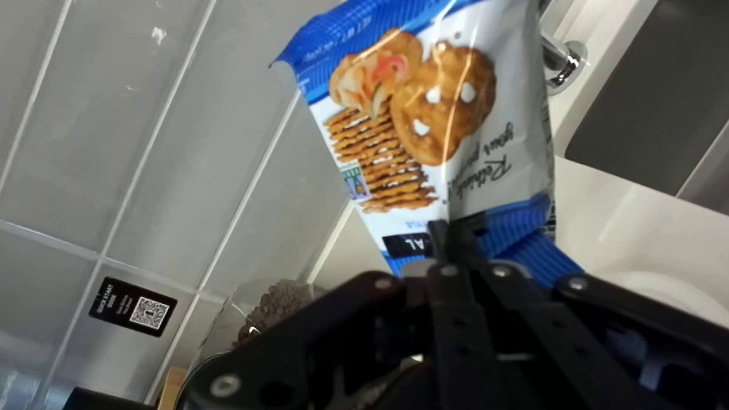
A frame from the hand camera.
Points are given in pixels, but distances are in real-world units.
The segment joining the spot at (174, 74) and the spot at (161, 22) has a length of 0.046m.
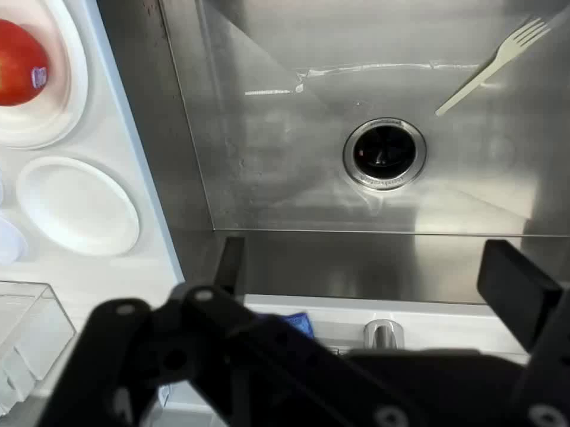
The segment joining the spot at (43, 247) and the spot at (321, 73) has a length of 0.447m.
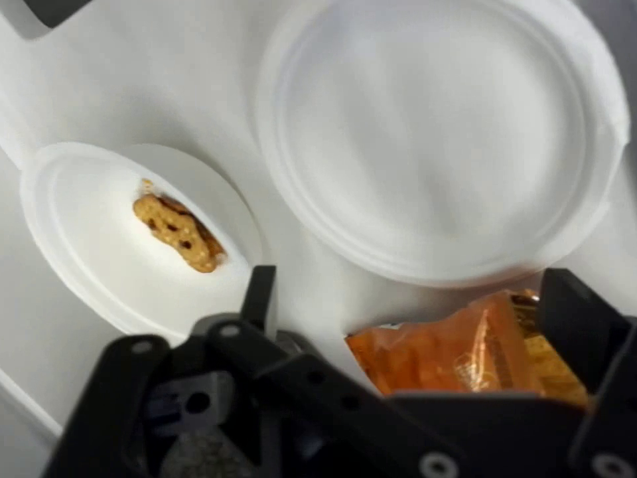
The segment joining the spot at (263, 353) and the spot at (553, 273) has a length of 0.098m.
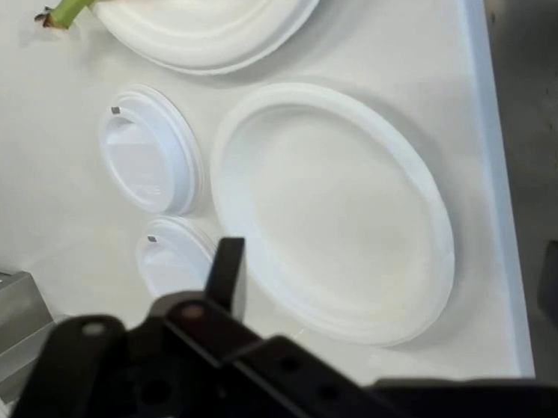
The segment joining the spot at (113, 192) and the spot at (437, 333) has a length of 0.271m.
